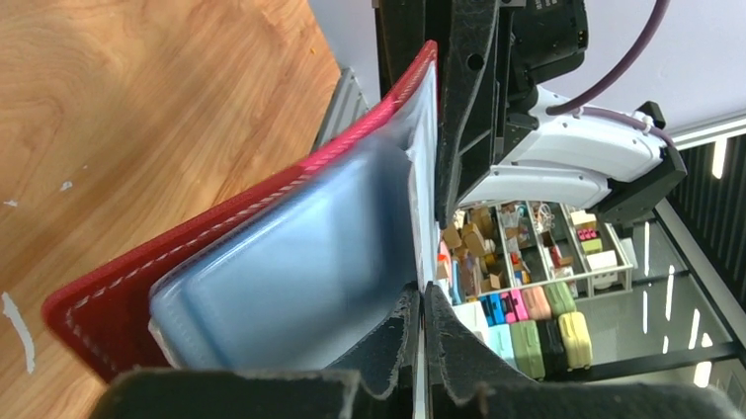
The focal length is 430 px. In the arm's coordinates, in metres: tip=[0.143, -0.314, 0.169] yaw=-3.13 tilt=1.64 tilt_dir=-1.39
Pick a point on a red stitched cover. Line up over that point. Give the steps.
Red stitched cover: at (97, 316)
Going straight down, the gripper lands at: (80, 381)
Offset right in the picture ≈ -0.066 m, after correcting for the viewing angle (in raw pixels, the point is right of the landing spot)
Offset up in the picture ≈ -0.048 m, after correcting for the viewing angle (in raw pixels, the point is above the landing spot)
Picture right, in the arm's axes = (cos(yaw), sin(yaw)) = (cos(-3.13), sin(-3.13)) = (-1.000, -0.012)
Picture up, in the arm's axes = (-sin(yaw), cos(yaw)) = (0.012, -1.000)
Move = offset right * picture right + offset up * picture up = -0.066 * (-1.000, -0.012) + (-0.048) * (0.012, -1.000) = (0.065, 0.049) m
Goal = tip + move = (0.143, -0.314) + (0.065, 0.049) = (0.208, -0.265) m
Distance to move = sqrt(0.065^2 + 0.049^2) = 0.081 m
Lined up before the move (within 0.02 m)? 0.081 >= 0.02, so no
